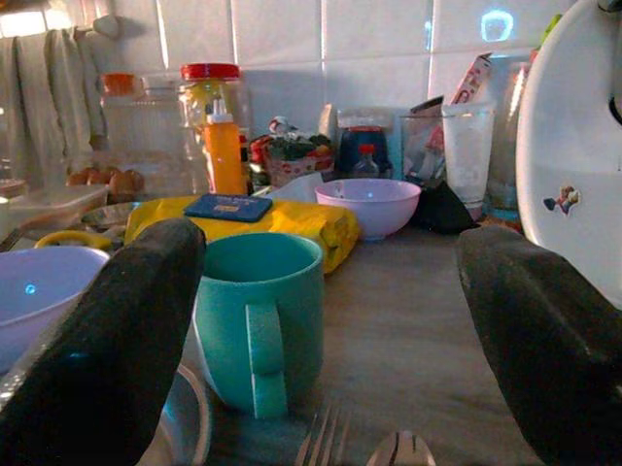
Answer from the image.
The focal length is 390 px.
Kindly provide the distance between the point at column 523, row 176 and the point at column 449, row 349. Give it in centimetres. 18.6 centimeters
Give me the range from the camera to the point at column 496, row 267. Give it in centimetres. 7.8 centimeters
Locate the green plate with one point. not visible
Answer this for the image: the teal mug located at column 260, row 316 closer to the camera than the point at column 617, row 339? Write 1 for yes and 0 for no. 0
